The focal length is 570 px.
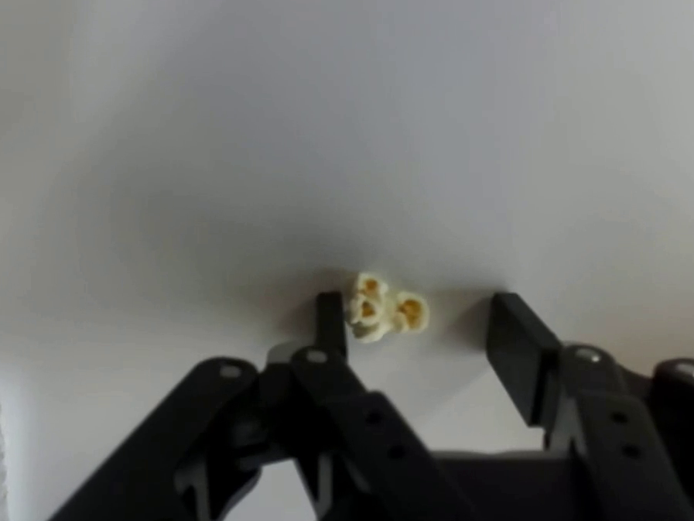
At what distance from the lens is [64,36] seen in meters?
0.14

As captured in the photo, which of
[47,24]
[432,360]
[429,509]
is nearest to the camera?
[429,509]

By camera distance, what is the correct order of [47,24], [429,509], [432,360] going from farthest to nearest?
1. [432,360]
2. [47,24]
3. [429,509]

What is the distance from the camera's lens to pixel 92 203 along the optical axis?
0.15 meters

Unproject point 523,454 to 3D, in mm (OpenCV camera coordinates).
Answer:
(30, 34, 100)

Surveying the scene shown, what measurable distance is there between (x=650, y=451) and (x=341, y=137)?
0.10 meters

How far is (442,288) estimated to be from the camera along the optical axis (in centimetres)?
16.8

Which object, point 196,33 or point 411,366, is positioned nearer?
point 196,33

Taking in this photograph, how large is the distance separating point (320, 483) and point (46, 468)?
121mm

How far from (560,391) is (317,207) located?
0.254 ft

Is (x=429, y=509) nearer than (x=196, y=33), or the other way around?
(x=429, y=509)

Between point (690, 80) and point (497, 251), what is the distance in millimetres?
65

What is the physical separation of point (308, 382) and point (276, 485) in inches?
3.49

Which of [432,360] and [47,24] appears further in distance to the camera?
[432,360]

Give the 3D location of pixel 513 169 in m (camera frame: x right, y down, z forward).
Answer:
(0.045, -0.025, 0.159)

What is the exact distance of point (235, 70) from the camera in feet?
0.48

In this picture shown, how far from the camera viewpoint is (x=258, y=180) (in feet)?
0.51

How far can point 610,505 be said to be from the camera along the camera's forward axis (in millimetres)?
76

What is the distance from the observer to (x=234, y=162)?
0.503ft

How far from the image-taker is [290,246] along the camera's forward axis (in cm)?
16.1

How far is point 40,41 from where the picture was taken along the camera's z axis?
14.1cm

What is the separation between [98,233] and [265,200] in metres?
0.05

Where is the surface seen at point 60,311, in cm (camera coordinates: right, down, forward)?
(-8.5, 1.5, 16.3)
